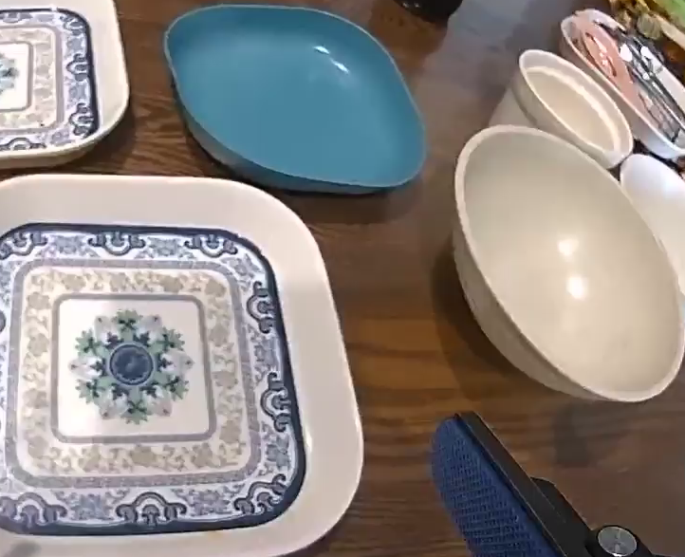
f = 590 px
- What's the camera's distance to the spot at [502, 4]?
- 50.6cm or so.
- How far back from the lens is the spot at [403, 366]?
- That's 24.5cm.
- Range to the spot at [248, 116]?
- Approximately 28.2cm.
